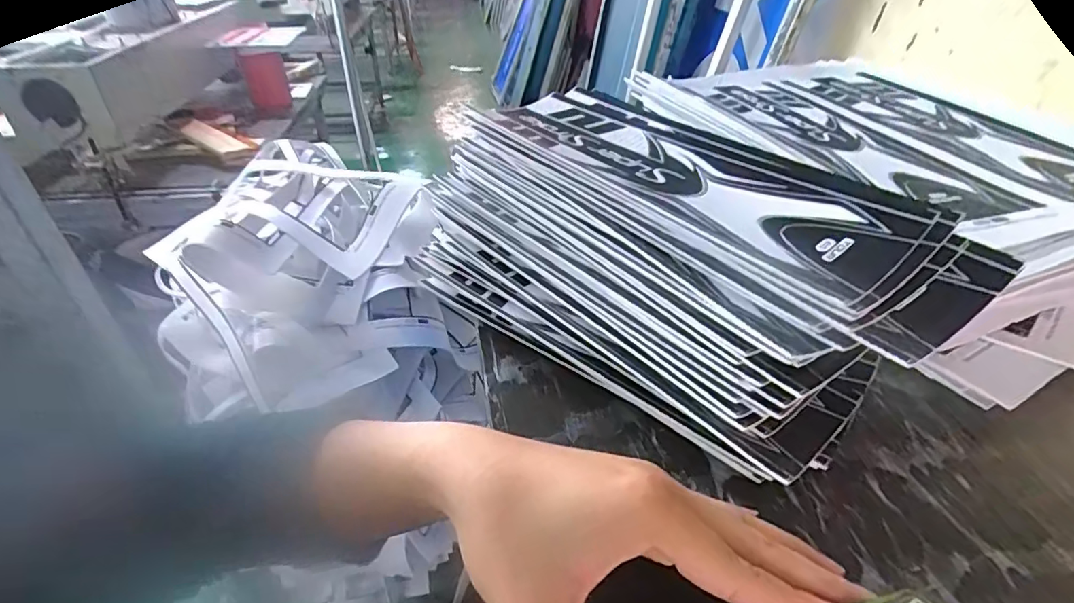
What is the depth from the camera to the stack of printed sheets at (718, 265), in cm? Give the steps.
Edge pixels: (468, 111), (900, 360)
Physical size across the view ≈ 30.9 cm
Apparent size = √((900 − 468)² + (360 − 111)²) = 499 px
Focal length ≈ 530 px
Distance from the camera = focal length × physical size ÷ apparent size = 530 × 30.9 ÷ 499 = 32.8 cm
